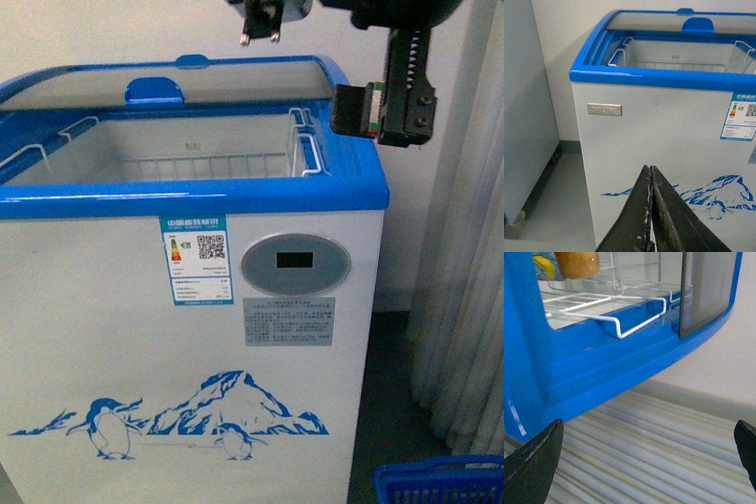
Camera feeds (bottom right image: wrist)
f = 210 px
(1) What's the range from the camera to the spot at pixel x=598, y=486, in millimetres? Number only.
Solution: 571
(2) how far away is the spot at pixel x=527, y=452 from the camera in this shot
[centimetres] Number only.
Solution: 7.5
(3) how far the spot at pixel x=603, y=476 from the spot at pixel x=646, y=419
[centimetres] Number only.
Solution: 26.7
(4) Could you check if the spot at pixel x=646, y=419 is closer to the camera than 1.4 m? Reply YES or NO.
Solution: YES
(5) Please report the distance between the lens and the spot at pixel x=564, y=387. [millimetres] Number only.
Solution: 202
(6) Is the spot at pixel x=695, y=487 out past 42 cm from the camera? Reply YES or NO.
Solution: YES
